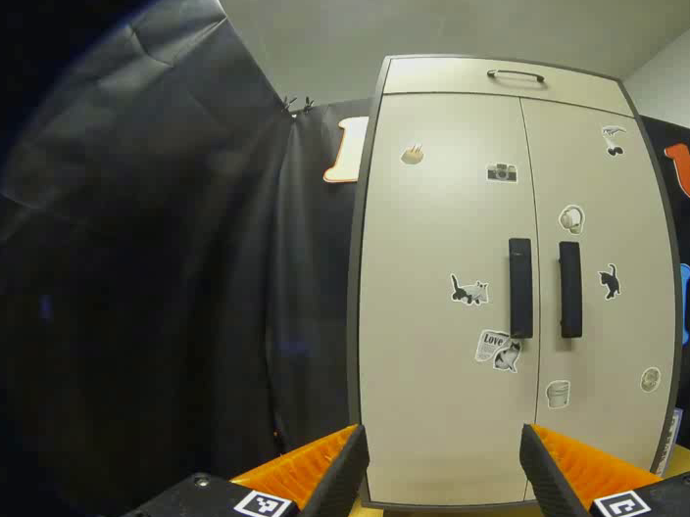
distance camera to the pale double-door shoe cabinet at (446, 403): 35.6 cm.
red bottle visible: No.
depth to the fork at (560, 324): Not in view.
